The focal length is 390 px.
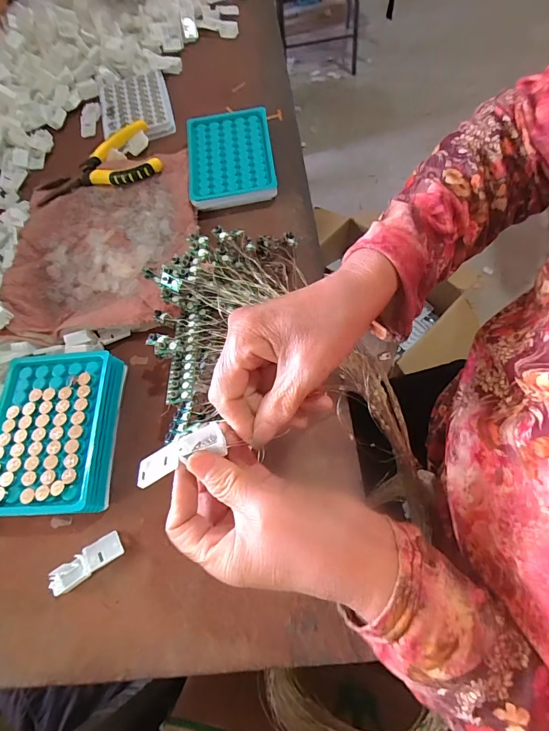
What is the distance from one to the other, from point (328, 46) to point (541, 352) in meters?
1.84

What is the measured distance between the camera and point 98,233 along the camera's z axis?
1.407ft

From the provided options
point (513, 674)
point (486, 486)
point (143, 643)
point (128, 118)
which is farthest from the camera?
point (128, 118)

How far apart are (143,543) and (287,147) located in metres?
0.44

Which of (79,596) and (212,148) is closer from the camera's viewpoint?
(79,596)

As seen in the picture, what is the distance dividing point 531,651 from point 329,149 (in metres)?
1.58

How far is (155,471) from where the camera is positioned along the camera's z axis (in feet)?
0.76

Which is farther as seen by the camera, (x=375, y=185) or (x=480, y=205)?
(x=375, y=185)

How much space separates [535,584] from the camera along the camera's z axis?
195 millimetres

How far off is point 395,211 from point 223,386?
166mm

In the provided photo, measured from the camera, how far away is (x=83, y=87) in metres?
0.53

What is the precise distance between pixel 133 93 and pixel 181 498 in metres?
0.56

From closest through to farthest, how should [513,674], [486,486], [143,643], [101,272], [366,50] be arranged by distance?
1. [513,674]
2. [486,486]
3. [143,643]
4. [101,272]
5. [366,50]

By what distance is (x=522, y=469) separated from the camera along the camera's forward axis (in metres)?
0.22

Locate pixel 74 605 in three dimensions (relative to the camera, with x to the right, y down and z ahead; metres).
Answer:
(-0.153, 0.184, 0.295)

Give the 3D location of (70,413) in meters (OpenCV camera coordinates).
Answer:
(-0.169, 0.039, 0.319)

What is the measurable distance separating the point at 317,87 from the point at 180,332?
1.65 metres

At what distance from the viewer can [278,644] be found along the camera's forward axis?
0.27m

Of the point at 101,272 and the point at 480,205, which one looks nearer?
the point at 480,205

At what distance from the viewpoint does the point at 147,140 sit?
18.84 inches

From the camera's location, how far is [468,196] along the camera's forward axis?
26.3 cm

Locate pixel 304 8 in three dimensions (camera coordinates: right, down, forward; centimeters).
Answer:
(12.8, -152.3, 165.1)

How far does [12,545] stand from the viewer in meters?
0.32
